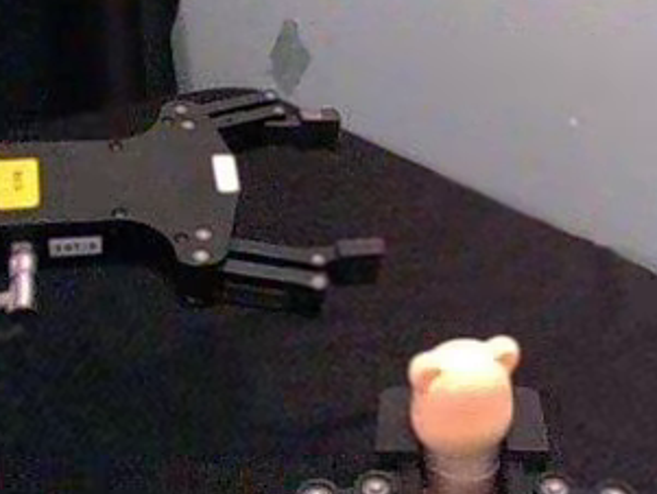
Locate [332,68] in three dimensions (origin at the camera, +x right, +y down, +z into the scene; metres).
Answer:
(0.004, -0.156, 0.745)

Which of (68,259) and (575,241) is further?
(575,241)

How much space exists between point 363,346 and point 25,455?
0.554ft

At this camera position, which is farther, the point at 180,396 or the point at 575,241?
the point at 575,241

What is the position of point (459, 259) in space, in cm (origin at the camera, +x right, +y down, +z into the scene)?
(8.3, 0.7, 54.6)

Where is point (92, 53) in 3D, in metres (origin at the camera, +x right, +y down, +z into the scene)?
(-0.250, -0.207, 0.925)

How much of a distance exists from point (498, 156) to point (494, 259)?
10.2 cm

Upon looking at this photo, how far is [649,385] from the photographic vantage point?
0.42 metres

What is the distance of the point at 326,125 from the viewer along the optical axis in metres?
0.38

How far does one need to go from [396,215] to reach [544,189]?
10.5 cm

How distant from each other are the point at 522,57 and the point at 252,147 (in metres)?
0.26

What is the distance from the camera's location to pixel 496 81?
591mm

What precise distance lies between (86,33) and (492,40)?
0.51 meters

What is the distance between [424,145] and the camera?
67.6 cm

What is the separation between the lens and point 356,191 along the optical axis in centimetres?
63.6

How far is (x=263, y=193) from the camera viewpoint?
648 mm

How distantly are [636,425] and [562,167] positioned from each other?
21.2cm

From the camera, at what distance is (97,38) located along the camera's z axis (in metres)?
0.92

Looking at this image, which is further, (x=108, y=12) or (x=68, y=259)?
(x=108, y=12)

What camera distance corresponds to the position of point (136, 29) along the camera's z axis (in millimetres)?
917

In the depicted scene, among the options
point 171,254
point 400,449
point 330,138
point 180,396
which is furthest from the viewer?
point 180,396

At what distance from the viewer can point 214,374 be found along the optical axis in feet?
1.48

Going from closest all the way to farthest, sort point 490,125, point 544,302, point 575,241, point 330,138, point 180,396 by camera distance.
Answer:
point 330,138 < point 180,396 < point 544,302 < point 575,241 < point 490,125
